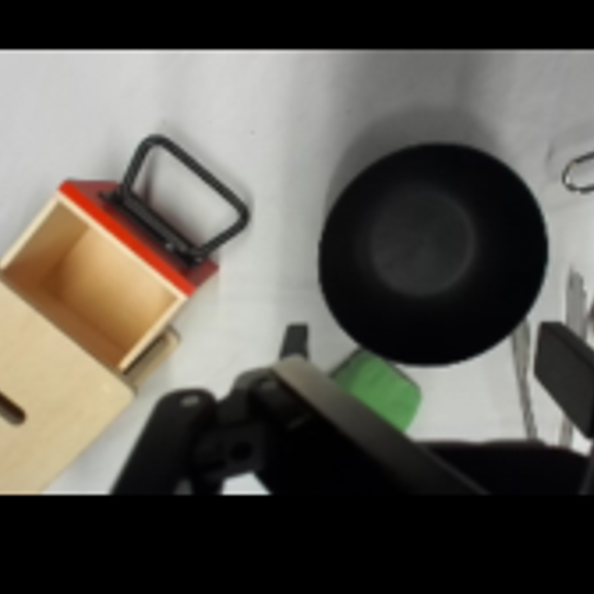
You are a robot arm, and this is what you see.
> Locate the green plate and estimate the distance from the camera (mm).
I don't see any green plate in this image.
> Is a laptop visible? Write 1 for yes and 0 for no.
0
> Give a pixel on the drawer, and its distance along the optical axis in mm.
104,281, 418 mm
